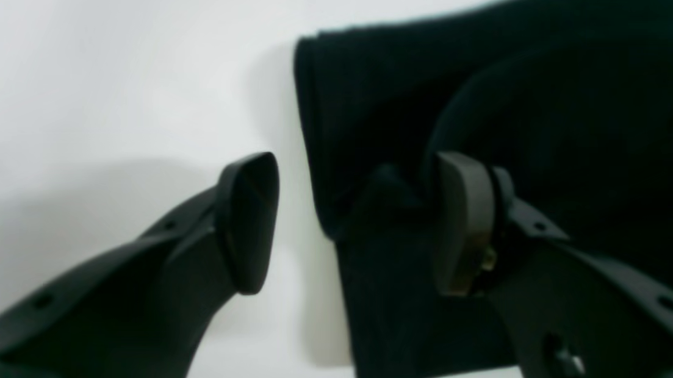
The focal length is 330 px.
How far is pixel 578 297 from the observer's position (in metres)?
0.060

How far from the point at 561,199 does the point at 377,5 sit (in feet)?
0.379

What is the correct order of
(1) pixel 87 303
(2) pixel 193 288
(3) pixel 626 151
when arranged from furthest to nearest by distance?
1. (3) pixel 626 151
2. (2) pixel 193 288
3. (1) pixel 87 303

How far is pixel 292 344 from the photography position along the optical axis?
0.170 meters

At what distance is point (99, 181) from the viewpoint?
0.185 m

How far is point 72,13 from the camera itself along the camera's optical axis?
0.178m

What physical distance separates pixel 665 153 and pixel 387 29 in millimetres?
122

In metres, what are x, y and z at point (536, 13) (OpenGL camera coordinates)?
(0.081, 0.071, -0.129)

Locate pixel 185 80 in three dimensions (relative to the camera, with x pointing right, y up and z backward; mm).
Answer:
(-73, 53, -169)

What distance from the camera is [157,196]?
17.9cm

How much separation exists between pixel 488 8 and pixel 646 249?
0.389ft

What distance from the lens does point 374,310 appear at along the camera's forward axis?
13.4cm

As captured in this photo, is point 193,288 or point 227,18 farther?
point 227,18

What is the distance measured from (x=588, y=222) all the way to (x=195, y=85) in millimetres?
188

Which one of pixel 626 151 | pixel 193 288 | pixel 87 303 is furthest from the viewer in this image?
pixel 626 151

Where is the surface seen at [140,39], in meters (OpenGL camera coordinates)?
(-0.096, 0.074, -0.172)

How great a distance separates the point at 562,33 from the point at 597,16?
17 millimetres

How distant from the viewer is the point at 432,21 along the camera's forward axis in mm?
139

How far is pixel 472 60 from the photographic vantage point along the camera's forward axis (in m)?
0.128

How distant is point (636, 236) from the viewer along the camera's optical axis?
0.124 metres

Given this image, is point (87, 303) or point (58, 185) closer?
point (87, 303)

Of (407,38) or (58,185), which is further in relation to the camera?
(58,185)

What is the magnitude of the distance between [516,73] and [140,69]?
175 millimetres
